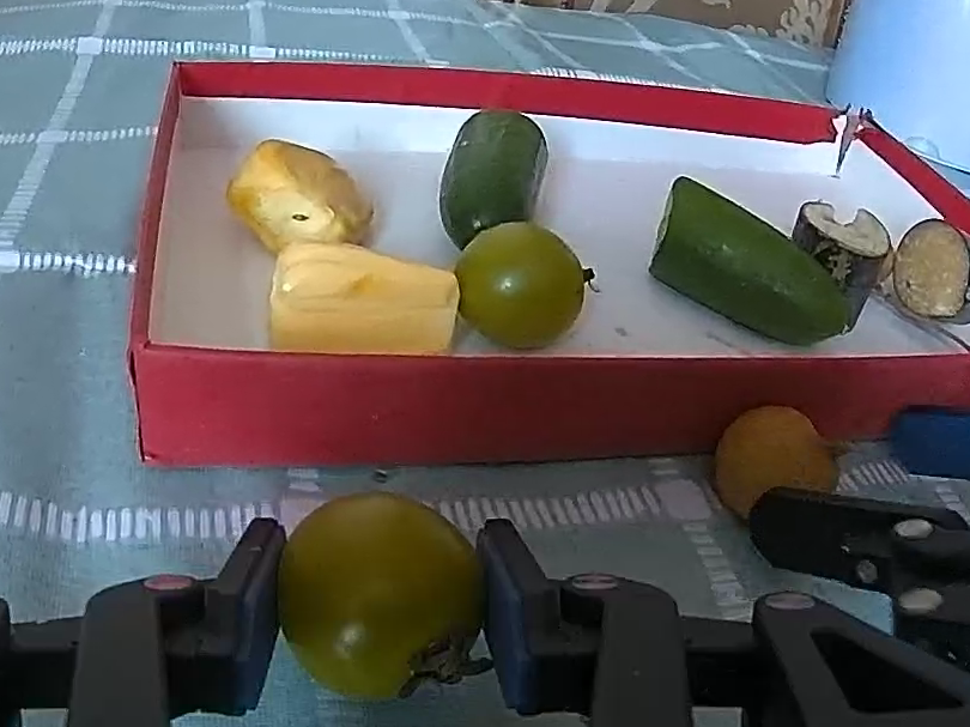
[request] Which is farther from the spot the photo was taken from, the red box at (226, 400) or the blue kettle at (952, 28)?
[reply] The blue kettle
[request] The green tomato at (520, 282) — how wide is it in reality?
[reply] 3.5 cm
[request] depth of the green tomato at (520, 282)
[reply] 23.2 cm
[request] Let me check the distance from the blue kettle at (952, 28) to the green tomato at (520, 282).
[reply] 42.8 cm
